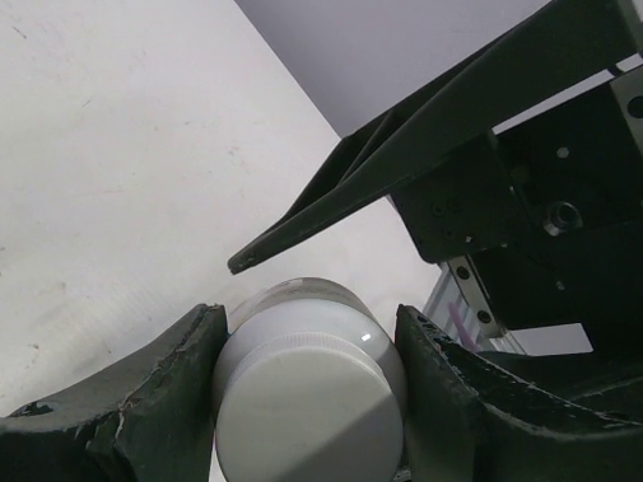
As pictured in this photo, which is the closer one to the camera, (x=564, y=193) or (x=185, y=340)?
(x=185, y=340)

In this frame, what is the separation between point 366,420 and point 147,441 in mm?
43

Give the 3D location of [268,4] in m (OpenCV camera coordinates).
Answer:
(-0.067, -0.295, 0.627)

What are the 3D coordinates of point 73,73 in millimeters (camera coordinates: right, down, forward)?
(-194, -131, 386)

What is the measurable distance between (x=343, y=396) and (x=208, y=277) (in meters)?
0.299

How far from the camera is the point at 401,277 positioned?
56.5 cm

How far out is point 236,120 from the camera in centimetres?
49.4

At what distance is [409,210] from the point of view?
0.642 feet

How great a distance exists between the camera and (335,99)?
0.645 m

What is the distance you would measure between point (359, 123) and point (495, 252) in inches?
19.07

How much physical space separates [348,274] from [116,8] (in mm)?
329

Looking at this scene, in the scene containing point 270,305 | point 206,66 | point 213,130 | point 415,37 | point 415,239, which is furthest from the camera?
point 415,37

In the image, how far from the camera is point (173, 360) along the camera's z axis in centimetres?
9.7

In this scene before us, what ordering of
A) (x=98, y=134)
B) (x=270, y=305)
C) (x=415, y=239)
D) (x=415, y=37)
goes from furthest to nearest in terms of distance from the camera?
(x=415, y=37)
(x=98, y=134)
(x=415, y=239)
(x=270, y=305)

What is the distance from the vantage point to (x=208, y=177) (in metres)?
0.434

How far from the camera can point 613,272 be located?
0.154 meters

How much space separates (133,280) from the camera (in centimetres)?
33.9

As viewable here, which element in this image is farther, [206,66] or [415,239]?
[206,66]

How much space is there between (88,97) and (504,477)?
40.7 cm

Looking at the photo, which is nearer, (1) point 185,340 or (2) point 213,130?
(1) point 185,340

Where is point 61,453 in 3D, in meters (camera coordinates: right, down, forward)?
(-0.028, 0.023, 0.052)

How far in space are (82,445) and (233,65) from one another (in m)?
0.527

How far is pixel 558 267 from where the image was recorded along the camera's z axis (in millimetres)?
167
